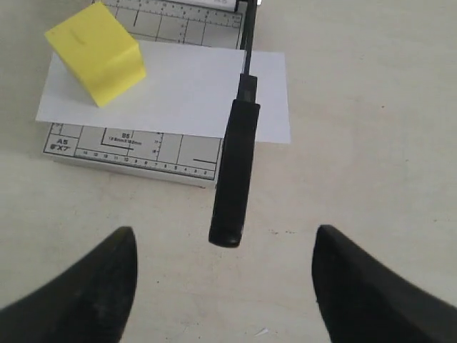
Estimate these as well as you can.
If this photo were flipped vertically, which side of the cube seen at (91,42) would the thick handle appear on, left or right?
right
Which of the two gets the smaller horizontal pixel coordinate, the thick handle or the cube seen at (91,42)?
the cube
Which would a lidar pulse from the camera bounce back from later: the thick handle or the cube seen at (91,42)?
the cube
